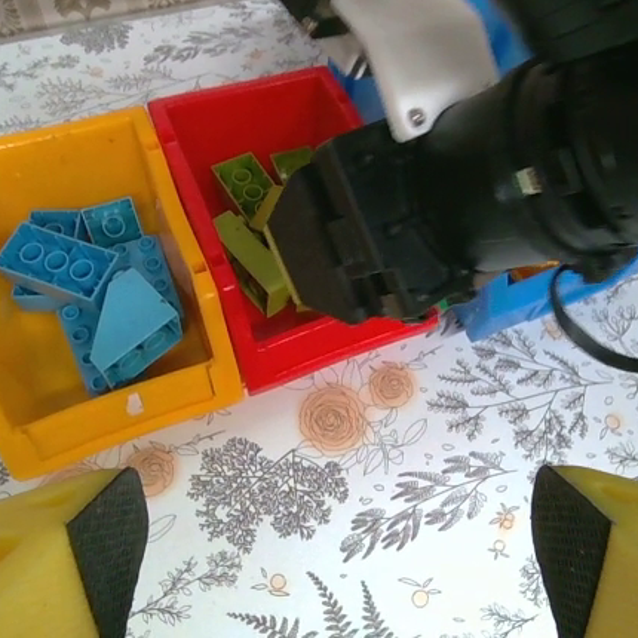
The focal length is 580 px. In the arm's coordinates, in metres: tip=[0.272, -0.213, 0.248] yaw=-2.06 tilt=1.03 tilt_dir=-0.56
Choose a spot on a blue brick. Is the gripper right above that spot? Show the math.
Blue brick: at (112, 223)
Going straight down, the gripper lands at: (286, 603)
Gap right in the image: about -0.117 m
Gap up in the image: about 0.209 m
Image right, in the arm's axes = (cos(yaw), sin(yaw)) = (cos(-2.06), sin(-2.06)) = (-0.470, -0.883)
Image up, in the arm's axes = (-sin(yaw), cos(yaw)) = (0.883, -0.470)
Move = gap right * image right + gap up * image up = -0.117 * (-0.470, -0.883) + 0.209 * (0.883, -0.470) = (0.240, 0.005) m
Target = tip + move = (0.272, -0.213) + (0.240, 0.005) = (0.512, -0.208) m
Distance to move = sqrt(0.240^2 + 0.005^2) = 0.240 m
Lined up (within 0.02 m)? 0.240 >= 0.02, so no
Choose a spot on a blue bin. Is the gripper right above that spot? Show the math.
Blue bin: at (508, 303)
Going straight down, the gripper lands at: (286, 603)
Gap right in the image: about 0.118 m
Gap up in the image: about 0.142 m
Image right, in the arm's axes = (cos(yaw), sin(yaw)) = (cos(-2.06), sin(-2.06)) = (-0.470, -0.883)
Image up, in the arm's axes = (-sin(yaw), cos(yaw)) = (0.883, -0.470)
Move = gap right * image right + gap up * image up = 0.118 * (-0.470, -0.883) + 0.142 * (0.883, -0.470) = (0.070, -0.171) m
Target = tip + move = (0.272, -0.213) + (0.070, -0.171) = (0.342, -0.384) m
Distance to move = sqrt(0.070^2 + (-0.171)^2) = 0.185 m
Lined up (within 0.02 m)? 0.185 >= 0.02, so no
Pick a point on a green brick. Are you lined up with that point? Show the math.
Green brick: at (257, 270)
Going straight down, the gripper lands at: (286, 603)
Gap right in the image: about -0.023 m
Gap up in the image: about 0.171 m
Image right, in the arm's axes = (cos(yaw), sin(yaw)) = (cos(-2.06), sin(-2.06)) = (-0.470, -0.883)
Image up, in the arm's axes = (-sin(yaw), cos(yaw)) = (0.883, -0.470)
Move = gap right * image right + gap up * image up = -0.023 * (-0.470, -0.883) + 0.171 * (0.883, -0.470) = (0.162, -0.060) m
Target = tip + move = (0.272, -0.213) + (0.162, -0.060) = (0.434, -0.273) m
Distance to move = sqrt(0.162^2 + (-0.060)^2) = 0.173 m
Lined up (within 0.02 m)? 0.173 >= 0.02, so no
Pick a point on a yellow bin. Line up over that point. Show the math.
Yellow bin: at (14, 362)
Going straight down, the gripper lands at: (286, 603)
Gap right in the image: about -0.149 m
Gap up in the image: about 0.109 m
Image right, in the arm's axes = (cos(yaw), sin(yaw)) = (cos(-2.06), sin(-2.06)) = (-0.470, -0.883)
Image up, in the arm's axes = (-sin(yaw), cos(yaw)) = (0.883, -0.470)
Move = gap right * image right + gap up * image up = -0.149 * (-0.470, -0.883) + 0.109 * (0.883, -0.470) = (0.166, 0.080) m
Target = tip + move = (0.272, -0.213) + (0.166, 0.080) = (0.438, -0.133) m
Distance to move = sqrt(0.166^2 + 0.080^2) = 0.184 m
Lined up before the move (within 0.02 m)? 0.184 >= 0.02, so no
